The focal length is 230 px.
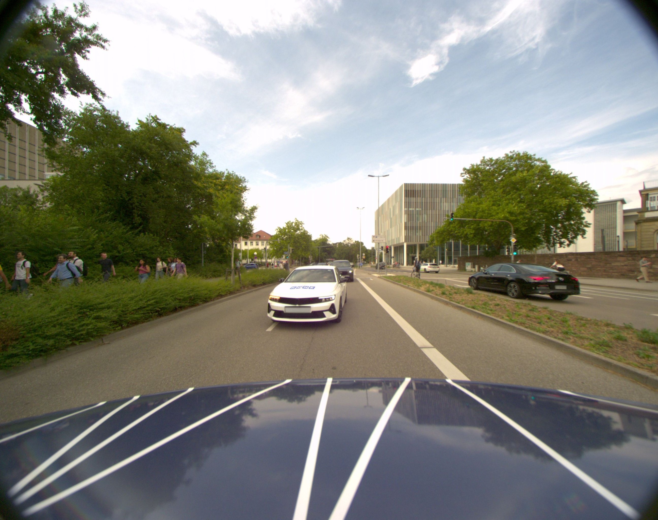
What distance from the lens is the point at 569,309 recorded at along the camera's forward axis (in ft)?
25.3

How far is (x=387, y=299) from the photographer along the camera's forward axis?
966 centimetres

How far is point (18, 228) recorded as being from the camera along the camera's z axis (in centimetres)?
954

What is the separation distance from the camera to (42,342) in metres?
3.65

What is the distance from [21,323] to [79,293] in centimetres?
140

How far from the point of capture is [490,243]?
109 ft

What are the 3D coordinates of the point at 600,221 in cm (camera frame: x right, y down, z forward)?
(5284, -807, 4515)

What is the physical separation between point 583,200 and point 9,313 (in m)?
40.1

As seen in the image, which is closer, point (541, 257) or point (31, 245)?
point (31, 245)

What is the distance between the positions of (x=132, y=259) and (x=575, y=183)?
45594mm

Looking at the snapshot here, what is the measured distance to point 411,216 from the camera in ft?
255

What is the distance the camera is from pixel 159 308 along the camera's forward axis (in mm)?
6181

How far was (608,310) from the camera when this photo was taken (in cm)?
781

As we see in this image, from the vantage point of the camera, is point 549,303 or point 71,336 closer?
point 71,336

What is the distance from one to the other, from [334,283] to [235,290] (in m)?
6.69

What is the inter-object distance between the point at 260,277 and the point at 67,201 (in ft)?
36.6

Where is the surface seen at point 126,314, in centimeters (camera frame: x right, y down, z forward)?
(-455, 117, 515)

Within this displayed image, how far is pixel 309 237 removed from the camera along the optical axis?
57.5 m

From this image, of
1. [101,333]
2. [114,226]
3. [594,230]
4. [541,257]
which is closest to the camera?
[101,333]

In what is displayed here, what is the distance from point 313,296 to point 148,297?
4.33m

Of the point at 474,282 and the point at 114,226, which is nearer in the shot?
the point at 474,282

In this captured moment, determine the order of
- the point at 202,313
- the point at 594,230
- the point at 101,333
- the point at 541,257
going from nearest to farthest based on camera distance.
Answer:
the point at 101,333
the point at 202,313
the point at 541,257
the point at 594,230

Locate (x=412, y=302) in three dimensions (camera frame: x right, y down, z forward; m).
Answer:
(3.17, 1.52, 8.87)
